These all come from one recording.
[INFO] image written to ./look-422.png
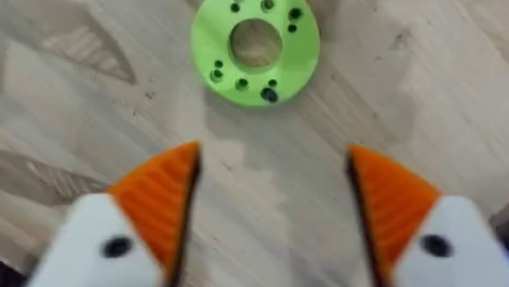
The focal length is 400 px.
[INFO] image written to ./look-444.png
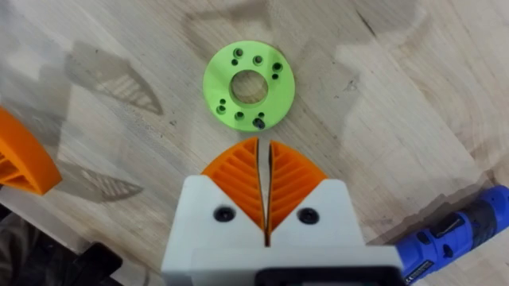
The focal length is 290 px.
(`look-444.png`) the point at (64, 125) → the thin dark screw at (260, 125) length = 21.6 centimeters.
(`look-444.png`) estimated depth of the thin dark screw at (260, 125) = 29.4 centimeters.
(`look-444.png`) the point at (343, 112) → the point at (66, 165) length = 32.0 centimeters.
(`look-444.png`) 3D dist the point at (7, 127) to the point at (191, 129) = 17.5 centimeters.
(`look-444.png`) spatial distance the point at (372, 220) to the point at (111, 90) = 33.4 centimeters.
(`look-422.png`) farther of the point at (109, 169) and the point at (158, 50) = The point at (109, 169).
